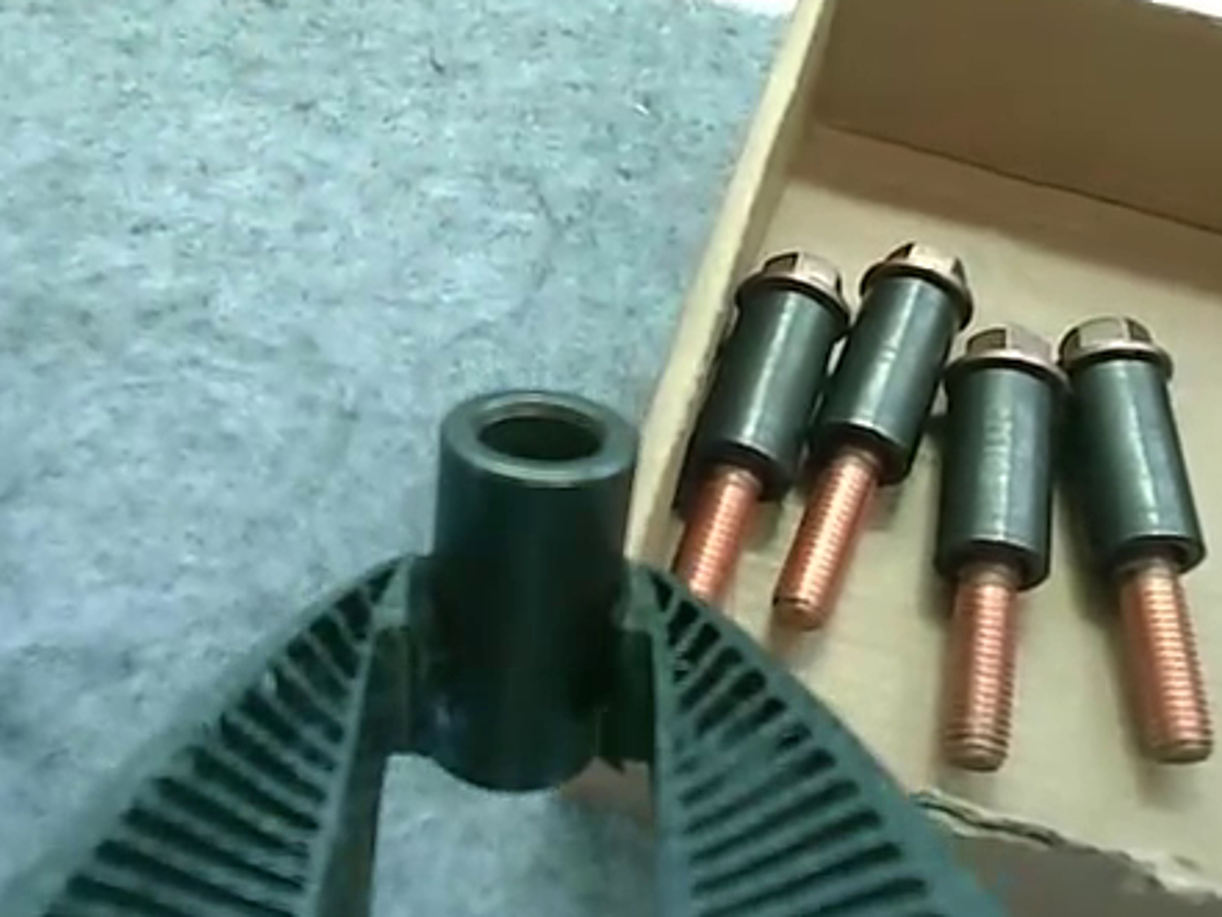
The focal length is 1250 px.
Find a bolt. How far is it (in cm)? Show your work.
Pixel: (1129, 469)
Edges: (1104, 320), (1187, 764)
Size in pixels = √((1187 - 1104)² + (764 - 320)²) = 452 px
True size ≈ 7.4 cm
Distance from the camera = focal length × true size / size in pixels = 1250 × 7.4 / 452 = 20.5 cm
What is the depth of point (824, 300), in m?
0.219
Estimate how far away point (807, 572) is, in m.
0.196
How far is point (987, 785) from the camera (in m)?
0.189
